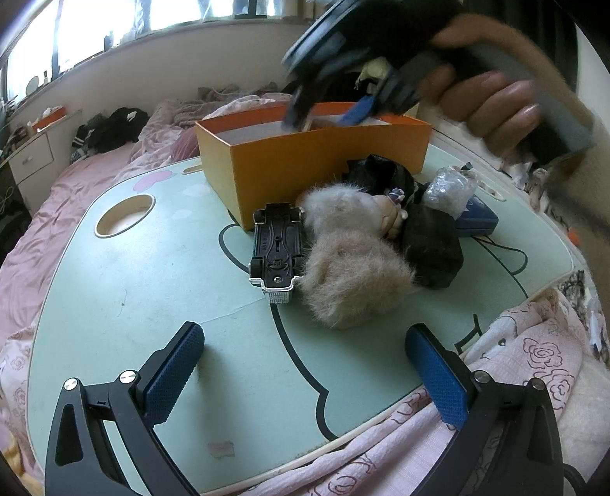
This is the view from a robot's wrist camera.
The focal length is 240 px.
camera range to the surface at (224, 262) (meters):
0.159
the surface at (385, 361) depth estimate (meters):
0.113
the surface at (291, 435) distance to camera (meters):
0.085
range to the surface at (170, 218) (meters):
0.192
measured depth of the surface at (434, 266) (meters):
0.133
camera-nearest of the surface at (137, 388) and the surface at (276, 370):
surface at (137, 388)
